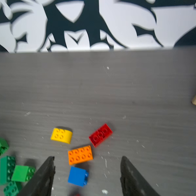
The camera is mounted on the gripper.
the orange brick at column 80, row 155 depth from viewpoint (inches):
11.1
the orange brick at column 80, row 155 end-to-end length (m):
0.062
